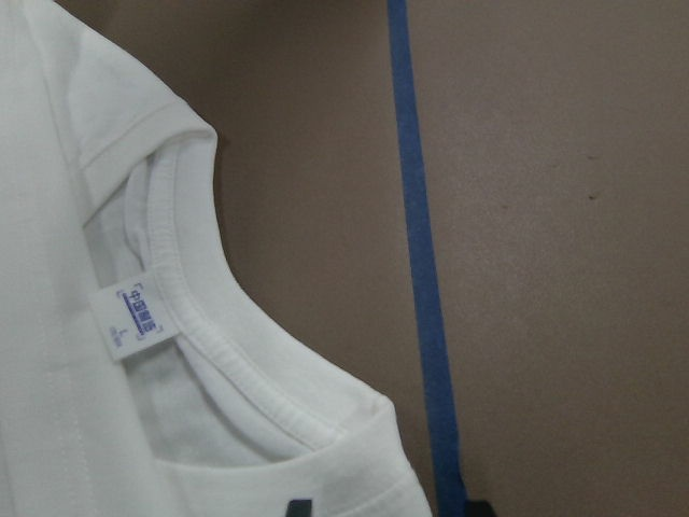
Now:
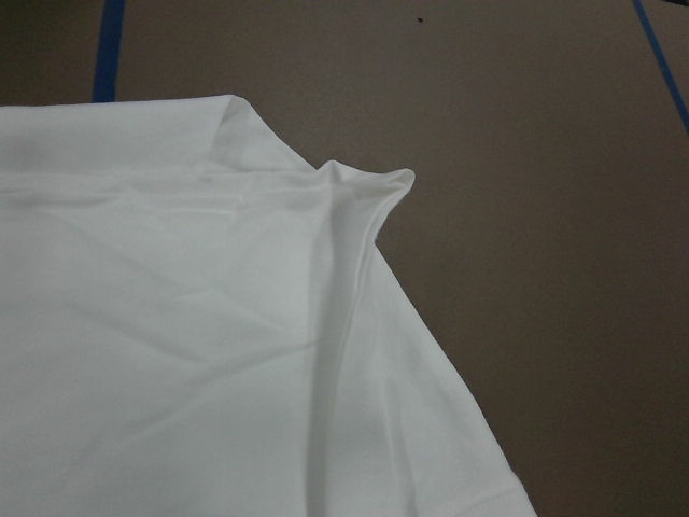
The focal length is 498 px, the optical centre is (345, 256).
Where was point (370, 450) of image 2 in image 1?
out of view
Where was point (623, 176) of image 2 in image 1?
out of view
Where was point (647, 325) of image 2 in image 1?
out of view
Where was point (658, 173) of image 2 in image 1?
out of view
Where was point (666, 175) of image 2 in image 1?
out of view
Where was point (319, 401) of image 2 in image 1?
out of view
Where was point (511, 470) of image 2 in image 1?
out of view
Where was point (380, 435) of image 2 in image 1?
out of view
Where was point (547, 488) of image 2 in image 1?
out of view
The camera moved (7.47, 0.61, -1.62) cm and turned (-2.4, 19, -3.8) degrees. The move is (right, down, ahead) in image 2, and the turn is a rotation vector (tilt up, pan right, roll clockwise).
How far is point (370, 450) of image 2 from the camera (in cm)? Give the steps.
Match in image 1: out of view, so can't triangulate
Depth by eye: about 20.9 cm
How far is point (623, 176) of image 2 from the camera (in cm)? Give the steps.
Match in image 1: out of view, so can't triangulate
Depth by eye: about 33.2 cm
